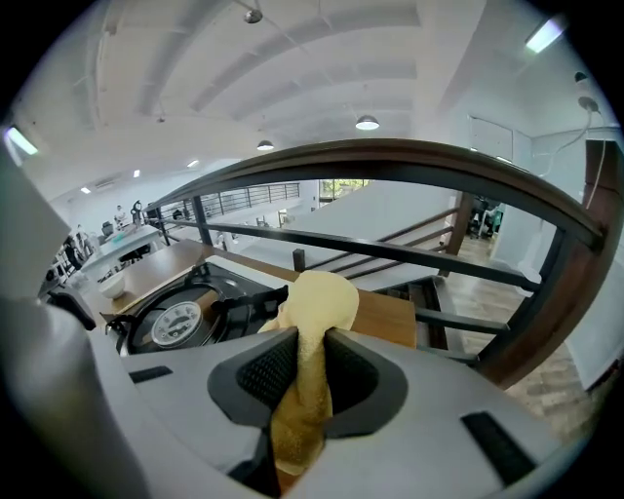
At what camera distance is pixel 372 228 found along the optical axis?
72.60 inches

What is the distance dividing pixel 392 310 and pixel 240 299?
0.806ft

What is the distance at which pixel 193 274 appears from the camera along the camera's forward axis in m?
0.20

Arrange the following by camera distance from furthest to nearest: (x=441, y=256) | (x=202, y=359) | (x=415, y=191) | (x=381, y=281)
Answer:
(x=381, y=281)
(x=415, y=191)
(x=441, y=256)
(x=202, y=359)

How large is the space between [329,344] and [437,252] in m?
0.36

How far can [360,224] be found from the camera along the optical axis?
1916 millimetres

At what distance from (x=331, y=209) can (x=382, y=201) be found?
2.366 feet

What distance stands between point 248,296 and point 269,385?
0.09 meters

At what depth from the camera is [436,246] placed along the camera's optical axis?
4.833 ft

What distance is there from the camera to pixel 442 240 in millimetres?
1447

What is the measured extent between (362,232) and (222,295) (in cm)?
197.8

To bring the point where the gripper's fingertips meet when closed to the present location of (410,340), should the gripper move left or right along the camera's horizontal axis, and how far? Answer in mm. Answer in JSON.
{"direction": "right", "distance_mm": 158}

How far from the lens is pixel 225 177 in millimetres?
427

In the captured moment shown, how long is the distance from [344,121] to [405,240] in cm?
497.7

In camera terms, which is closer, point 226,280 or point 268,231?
point 226,280

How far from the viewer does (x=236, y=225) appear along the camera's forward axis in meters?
0.56

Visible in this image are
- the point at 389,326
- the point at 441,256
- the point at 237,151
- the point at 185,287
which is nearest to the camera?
the point at 185,287

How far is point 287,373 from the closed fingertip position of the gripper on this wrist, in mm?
40

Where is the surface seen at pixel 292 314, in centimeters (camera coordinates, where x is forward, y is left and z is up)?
(10.9, 1.4, -4.8)

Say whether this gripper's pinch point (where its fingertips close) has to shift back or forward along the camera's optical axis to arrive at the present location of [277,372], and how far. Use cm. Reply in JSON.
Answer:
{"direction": "back", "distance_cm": 3.0}

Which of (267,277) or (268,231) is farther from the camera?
(268,231)

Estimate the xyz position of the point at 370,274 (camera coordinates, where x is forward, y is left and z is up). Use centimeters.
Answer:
(201.1, -86.0, -30.1)

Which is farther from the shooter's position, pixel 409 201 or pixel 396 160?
pixel 409 201

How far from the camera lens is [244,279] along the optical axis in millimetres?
201

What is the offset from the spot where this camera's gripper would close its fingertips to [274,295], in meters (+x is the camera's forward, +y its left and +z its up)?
(0.043, 0.032, 0.008)

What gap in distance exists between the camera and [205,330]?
0.12 meters

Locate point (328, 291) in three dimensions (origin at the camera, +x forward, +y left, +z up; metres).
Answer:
(0.118, -0.014, -0.032)
